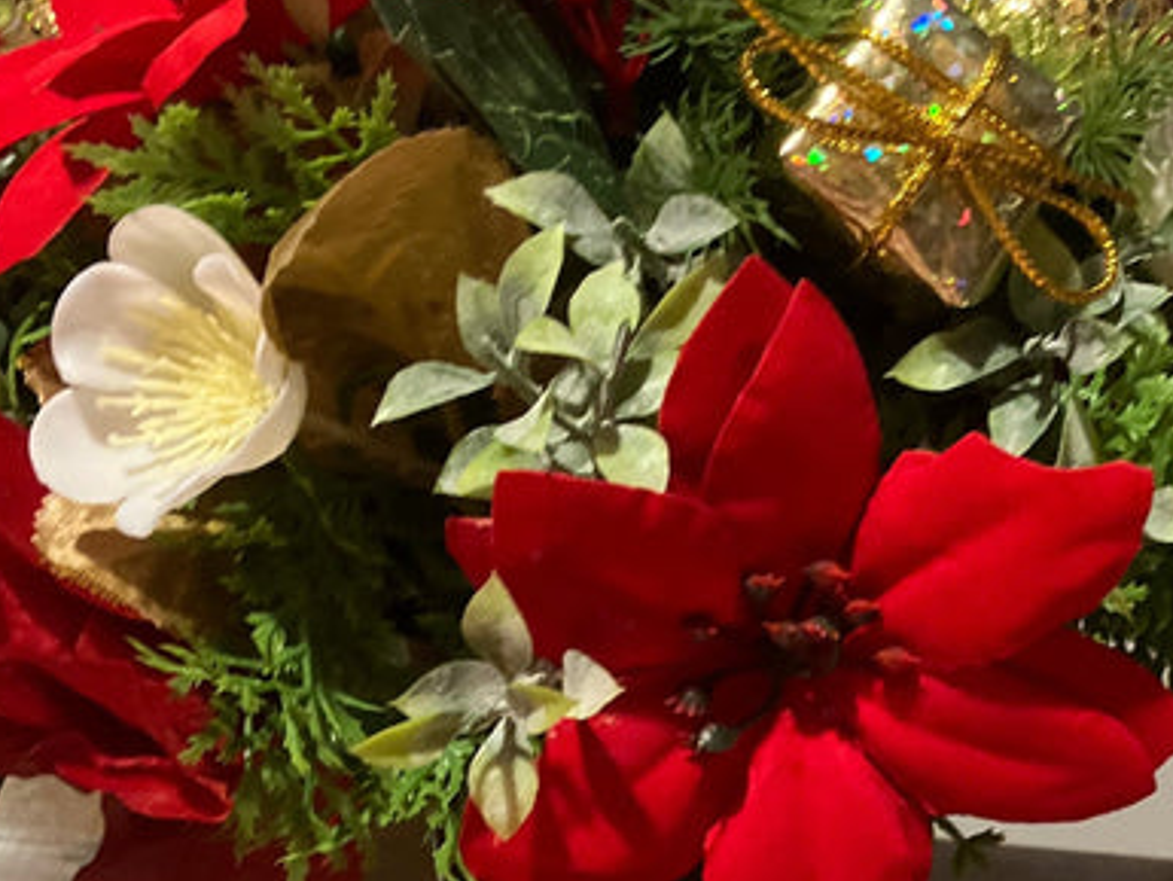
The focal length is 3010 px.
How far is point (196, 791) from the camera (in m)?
0.513
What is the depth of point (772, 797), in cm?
48.8
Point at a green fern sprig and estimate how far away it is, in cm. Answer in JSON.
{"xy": [251, 150], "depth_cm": 51.6}
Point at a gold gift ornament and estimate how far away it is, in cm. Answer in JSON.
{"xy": [930, 141], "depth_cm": 49.4}
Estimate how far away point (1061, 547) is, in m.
0.472
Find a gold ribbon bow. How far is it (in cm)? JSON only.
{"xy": [933, 141], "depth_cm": 49.4}
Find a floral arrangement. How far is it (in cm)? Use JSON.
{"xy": [662, 345], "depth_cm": 49.5}
